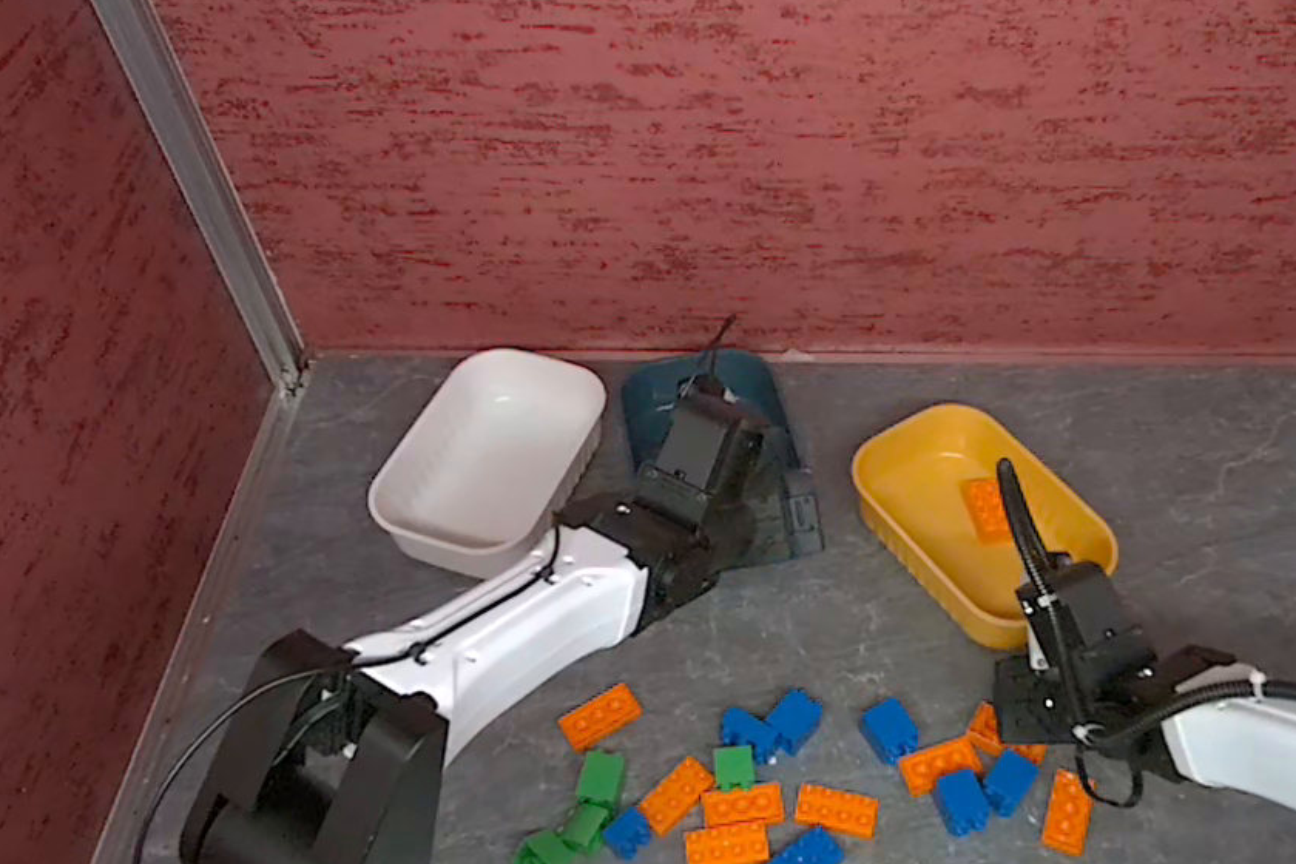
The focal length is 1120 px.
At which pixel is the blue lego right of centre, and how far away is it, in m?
(889, 724), 0.974 m
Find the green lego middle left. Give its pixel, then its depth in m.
(577, 832), 0.891 m
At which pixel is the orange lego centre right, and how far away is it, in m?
(855, 816), 0.902 m
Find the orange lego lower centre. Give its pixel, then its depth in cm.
(708, 855), 87.3 cm
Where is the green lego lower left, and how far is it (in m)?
(540, 857), 0.863 m
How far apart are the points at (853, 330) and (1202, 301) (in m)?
0.38
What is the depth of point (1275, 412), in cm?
119.6
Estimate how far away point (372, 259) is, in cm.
117.7
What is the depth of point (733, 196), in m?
1.09
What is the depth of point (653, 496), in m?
0.72
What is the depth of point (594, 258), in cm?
116.7
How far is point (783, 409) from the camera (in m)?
1.10
